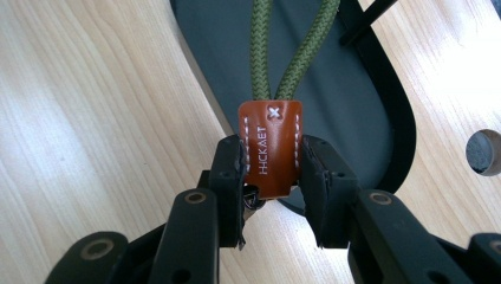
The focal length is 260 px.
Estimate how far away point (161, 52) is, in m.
0.245
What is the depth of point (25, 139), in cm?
23.1
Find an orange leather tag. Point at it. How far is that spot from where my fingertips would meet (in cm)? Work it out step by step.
Where the fingertips would meet: at (270, 156), depth ≈ 11.2 cm
Orange leather tag: at (269, 123), depth ≈ 9.5 cm
Forward = object depth - fingertip depth = 9.5 - 11.2 = -1.7 cm
Right of the fingertips ≈ -0.1 cm
Down from the fingertips ≈ -1.3 cm
Total distance = sqrt(forward^2 + right^2 + down^2) = sqrt((-1.7)^2 + (-0.1)^2 + (-1.3)^2) = 2.1 cm
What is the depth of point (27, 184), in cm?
22.9
